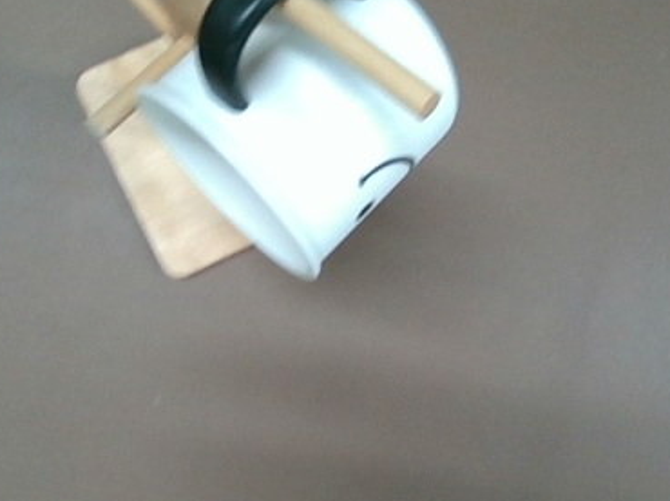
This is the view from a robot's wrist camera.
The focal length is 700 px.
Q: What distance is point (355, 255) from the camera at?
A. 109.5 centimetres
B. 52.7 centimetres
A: B
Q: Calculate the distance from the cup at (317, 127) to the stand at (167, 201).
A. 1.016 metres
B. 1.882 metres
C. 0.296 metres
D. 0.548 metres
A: C
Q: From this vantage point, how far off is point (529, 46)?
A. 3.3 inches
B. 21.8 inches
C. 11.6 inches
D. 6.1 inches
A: B
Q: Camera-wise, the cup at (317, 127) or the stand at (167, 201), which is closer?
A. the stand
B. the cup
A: B
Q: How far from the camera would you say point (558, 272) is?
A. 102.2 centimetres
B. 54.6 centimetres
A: B
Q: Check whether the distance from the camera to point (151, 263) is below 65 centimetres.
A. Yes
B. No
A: A
